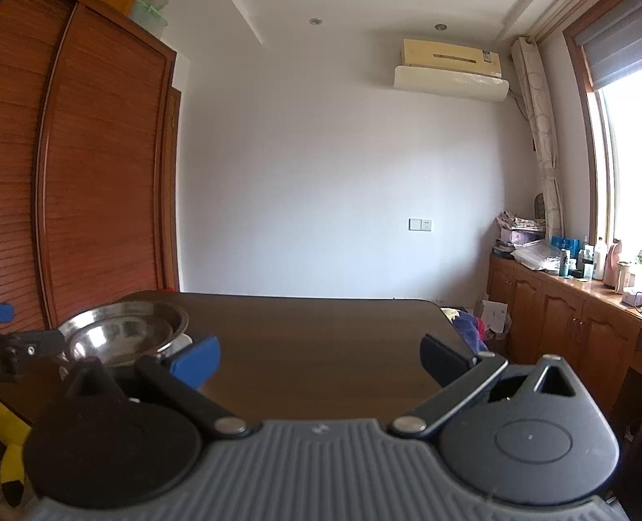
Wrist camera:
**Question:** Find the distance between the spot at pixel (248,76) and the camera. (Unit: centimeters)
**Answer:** ~207 cm

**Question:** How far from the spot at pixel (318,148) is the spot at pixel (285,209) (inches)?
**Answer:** ~20 in

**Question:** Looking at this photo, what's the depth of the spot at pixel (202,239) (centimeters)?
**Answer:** ~234 cm

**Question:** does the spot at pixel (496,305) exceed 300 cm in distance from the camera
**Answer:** no

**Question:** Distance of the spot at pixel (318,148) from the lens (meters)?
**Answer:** ~2.10 m

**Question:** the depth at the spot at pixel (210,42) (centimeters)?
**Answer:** ~190 cm

